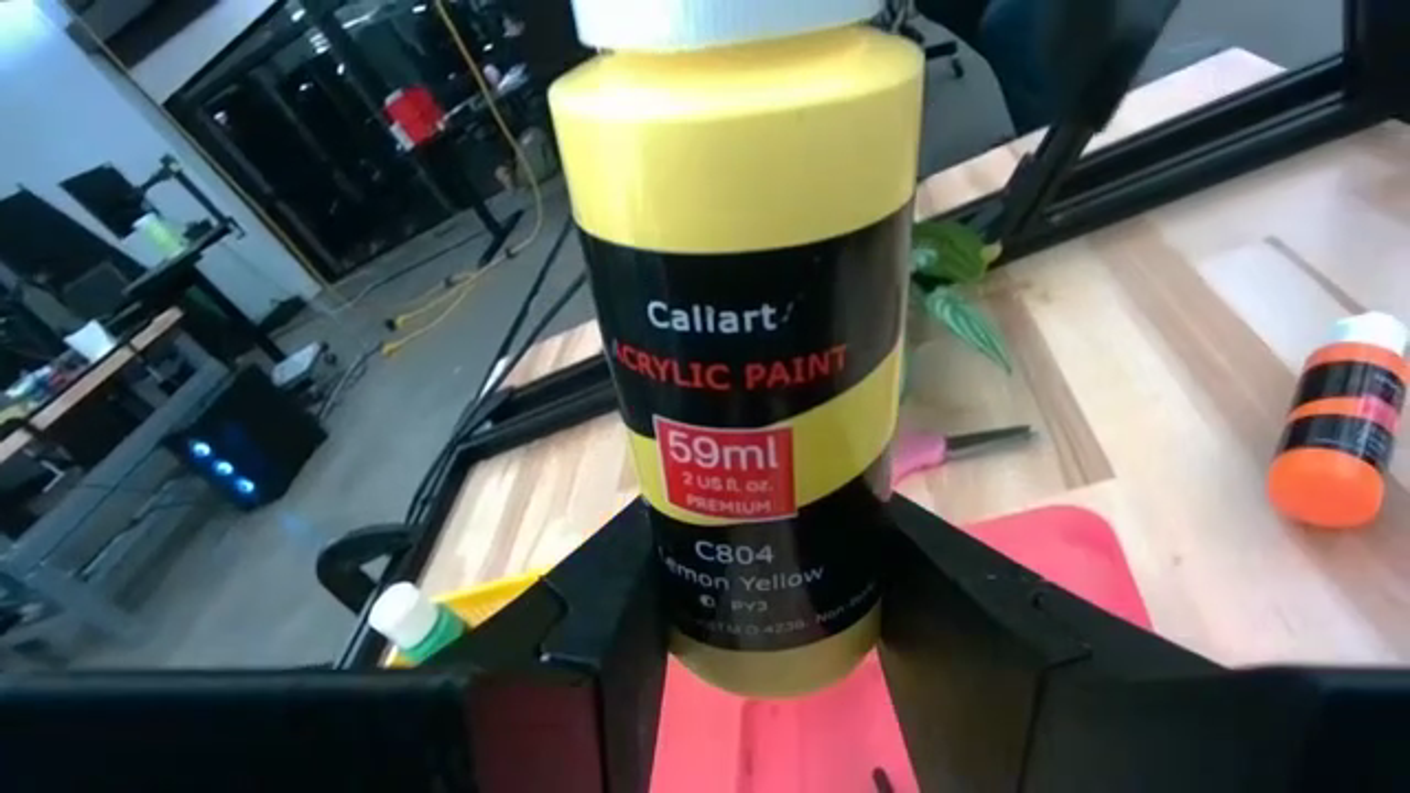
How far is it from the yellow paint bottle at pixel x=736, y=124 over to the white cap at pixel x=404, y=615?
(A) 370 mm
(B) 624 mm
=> (A)
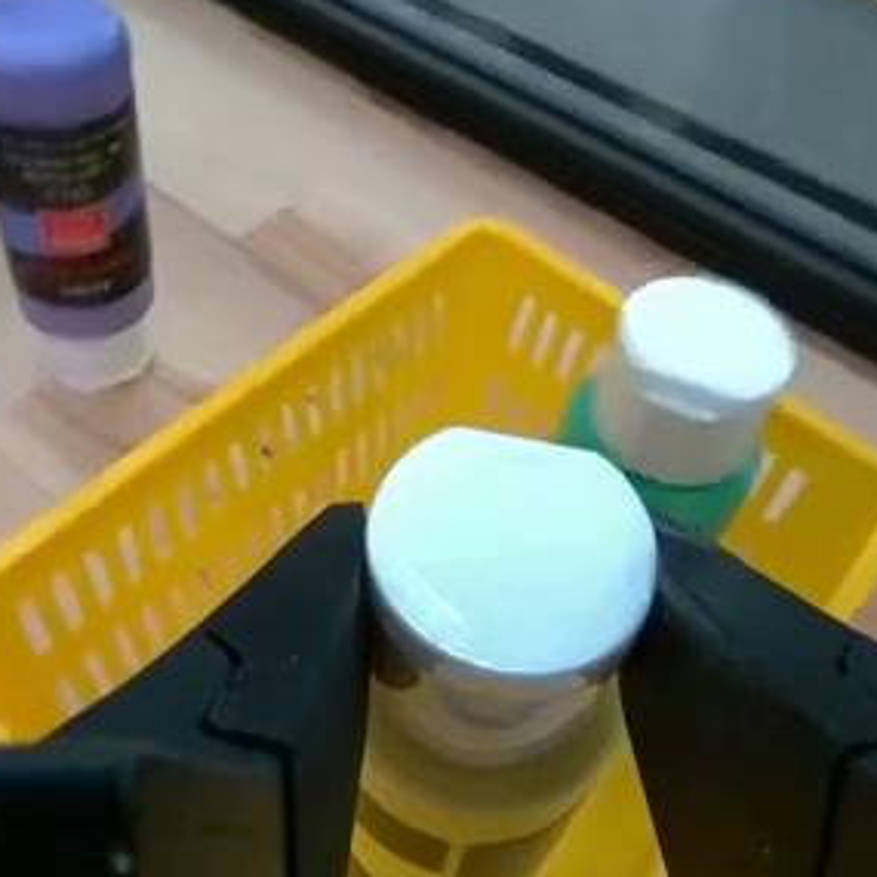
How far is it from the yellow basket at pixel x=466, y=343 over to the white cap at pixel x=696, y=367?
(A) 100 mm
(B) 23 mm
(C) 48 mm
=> (A)
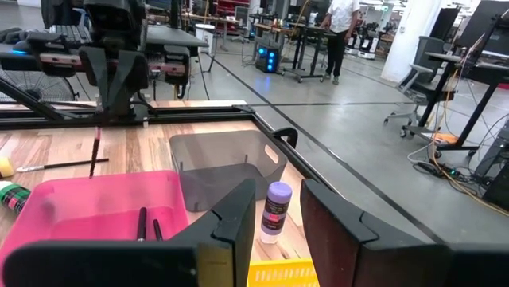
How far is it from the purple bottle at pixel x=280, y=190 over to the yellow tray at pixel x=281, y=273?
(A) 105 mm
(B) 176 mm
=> (A)
